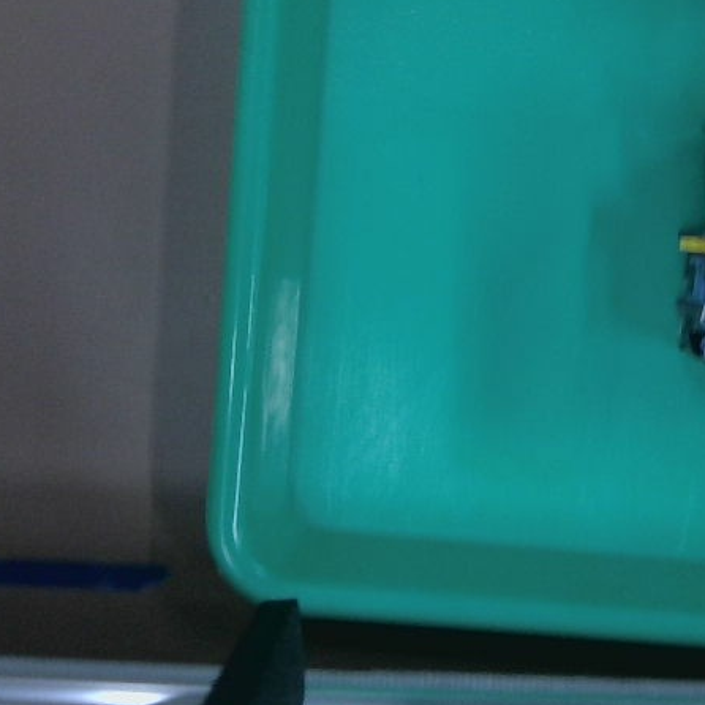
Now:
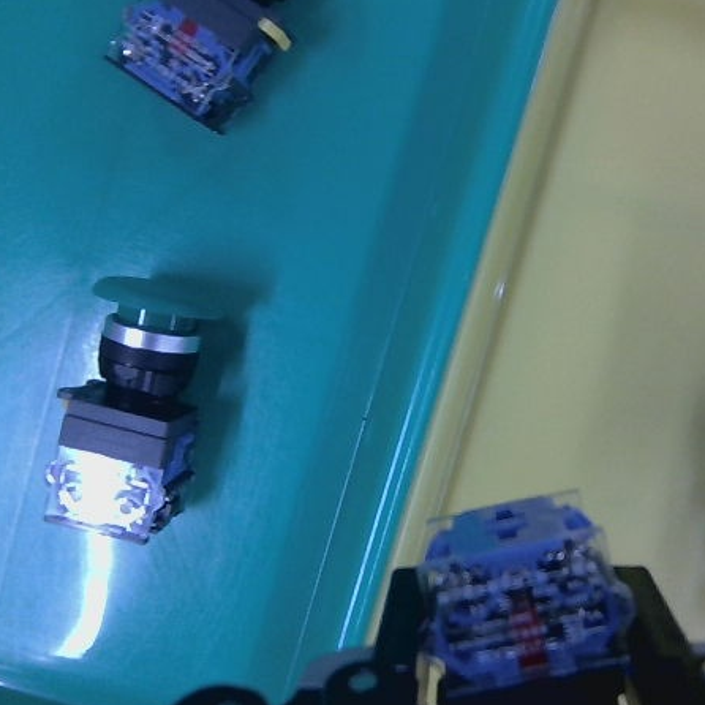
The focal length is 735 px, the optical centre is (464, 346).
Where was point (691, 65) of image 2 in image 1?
out of view
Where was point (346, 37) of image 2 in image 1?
out of view
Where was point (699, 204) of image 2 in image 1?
out of view
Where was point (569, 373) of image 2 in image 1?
out of view
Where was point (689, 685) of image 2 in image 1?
on the gripper
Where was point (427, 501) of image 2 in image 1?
out of view
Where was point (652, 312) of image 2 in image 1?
out of view
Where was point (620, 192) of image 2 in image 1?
out of view
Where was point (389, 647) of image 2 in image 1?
on the gripper
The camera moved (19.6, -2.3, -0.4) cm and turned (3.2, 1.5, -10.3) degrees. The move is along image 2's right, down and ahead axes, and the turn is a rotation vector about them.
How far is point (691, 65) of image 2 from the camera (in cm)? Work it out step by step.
Match in image 1: out of view, so can't triangulate
Depth ≈ 26.3 cm
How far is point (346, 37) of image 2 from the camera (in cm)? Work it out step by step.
Match in image 1: out of view, so can't triangulate
Depth ≈ 25.2 cm
